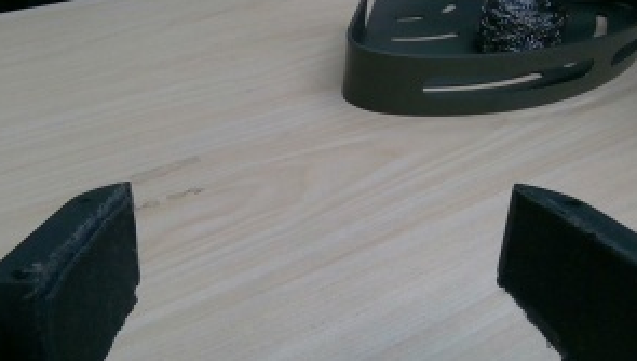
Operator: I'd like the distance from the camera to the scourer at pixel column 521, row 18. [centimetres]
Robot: 33.9 centimetres
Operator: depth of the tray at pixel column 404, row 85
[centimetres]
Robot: 29.0 centimetres
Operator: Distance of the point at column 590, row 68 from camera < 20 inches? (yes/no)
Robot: yes
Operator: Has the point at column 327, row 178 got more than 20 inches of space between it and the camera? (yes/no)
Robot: no
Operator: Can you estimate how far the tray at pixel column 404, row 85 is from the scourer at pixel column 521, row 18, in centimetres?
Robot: 11.5 centimetres
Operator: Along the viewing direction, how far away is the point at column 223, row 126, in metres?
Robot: 0.289 metres
